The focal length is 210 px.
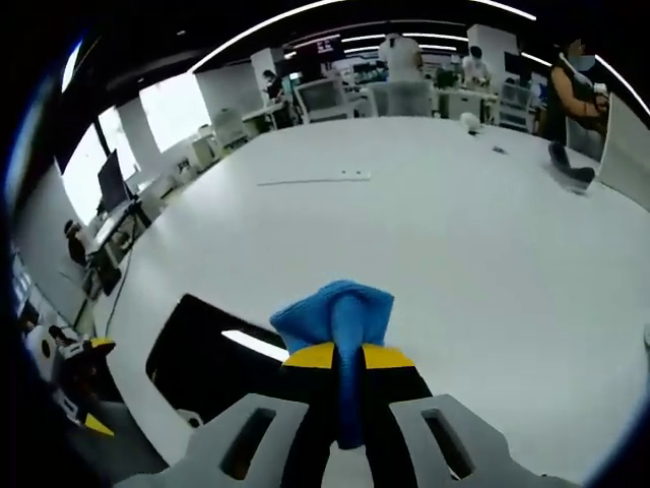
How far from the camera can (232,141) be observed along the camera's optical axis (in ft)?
9.216

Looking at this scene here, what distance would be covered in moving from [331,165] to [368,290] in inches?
17.29

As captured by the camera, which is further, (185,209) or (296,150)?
(296,150)

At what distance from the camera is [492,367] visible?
5.56 inches

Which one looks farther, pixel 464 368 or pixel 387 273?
pixel 387 273

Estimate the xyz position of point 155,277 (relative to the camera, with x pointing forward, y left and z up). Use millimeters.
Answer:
(339, 396, -60)

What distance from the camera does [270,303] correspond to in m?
0.248

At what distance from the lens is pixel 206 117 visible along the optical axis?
3.813m

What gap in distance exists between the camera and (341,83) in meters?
1.487

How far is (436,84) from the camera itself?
207.9cm

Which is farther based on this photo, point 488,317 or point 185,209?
point 185,209

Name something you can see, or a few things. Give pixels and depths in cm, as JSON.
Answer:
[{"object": "cloth", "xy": [335, 310], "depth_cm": 11.8}]

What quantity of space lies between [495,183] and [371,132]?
46.3cm

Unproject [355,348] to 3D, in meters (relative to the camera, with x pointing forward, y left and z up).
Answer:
(0.104, -0.010, -0.052)

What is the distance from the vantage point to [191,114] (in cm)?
343.9

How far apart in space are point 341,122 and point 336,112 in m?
1.065

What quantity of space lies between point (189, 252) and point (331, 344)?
0.403 m

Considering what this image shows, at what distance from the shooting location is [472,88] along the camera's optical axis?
1840mm
